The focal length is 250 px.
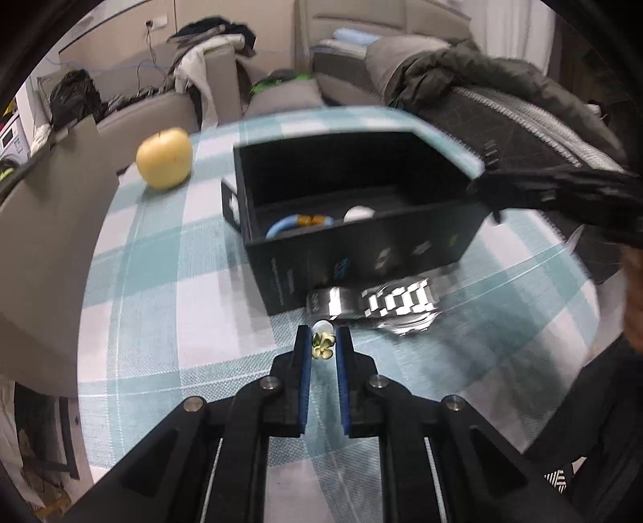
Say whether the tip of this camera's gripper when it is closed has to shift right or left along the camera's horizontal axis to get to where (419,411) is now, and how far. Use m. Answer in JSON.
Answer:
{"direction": "right", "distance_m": 0.031}

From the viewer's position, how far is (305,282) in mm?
147

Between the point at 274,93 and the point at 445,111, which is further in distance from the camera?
the point at 274,93

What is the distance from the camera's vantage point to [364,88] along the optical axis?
3.042 ft

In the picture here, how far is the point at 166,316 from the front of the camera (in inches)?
6.36

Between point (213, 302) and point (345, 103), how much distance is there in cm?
135.4

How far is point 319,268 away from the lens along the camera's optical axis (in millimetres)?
140

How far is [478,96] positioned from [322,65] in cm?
117.2

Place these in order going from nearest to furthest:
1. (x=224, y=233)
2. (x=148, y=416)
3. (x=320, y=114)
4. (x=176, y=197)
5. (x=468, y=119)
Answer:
(x=148, y=416) < (x=224, y=233) < (x=176, y=197) < (x=320, y=114) < (x=468, y=119)

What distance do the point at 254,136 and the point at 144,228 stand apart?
0.742 ft

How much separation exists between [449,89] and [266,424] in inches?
34.20

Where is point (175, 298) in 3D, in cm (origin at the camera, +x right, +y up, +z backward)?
(-11.6, -1.9, -17.1)

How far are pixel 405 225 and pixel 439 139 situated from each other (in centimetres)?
36.8

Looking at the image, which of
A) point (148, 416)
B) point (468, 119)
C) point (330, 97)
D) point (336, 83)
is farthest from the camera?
point (330, 97)

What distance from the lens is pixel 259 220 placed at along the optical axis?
219 mm

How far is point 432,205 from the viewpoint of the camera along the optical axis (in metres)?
0.131

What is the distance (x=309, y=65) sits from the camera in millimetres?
1271

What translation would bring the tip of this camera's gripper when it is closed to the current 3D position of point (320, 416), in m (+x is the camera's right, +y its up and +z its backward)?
(0.000, -0.049, 0.002)

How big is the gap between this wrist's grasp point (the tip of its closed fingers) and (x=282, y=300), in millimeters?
39

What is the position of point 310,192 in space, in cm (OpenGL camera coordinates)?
(-1.1, 8.0, -23.3)

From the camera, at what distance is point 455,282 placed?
0.188 meters

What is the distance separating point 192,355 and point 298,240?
10.9cm

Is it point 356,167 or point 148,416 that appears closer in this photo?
point 148,416

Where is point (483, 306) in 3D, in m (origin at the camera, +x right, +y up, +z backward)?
(0.136, -0.027, -0.174)

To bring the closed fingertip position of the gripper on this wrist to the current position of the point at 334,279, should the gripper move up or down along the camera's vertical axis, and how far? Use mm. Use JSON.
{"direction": "up", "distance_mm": 31}

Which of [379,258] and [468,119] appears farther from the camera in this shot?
[468,119]

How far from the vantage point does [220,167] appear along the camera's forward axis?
0.284 m
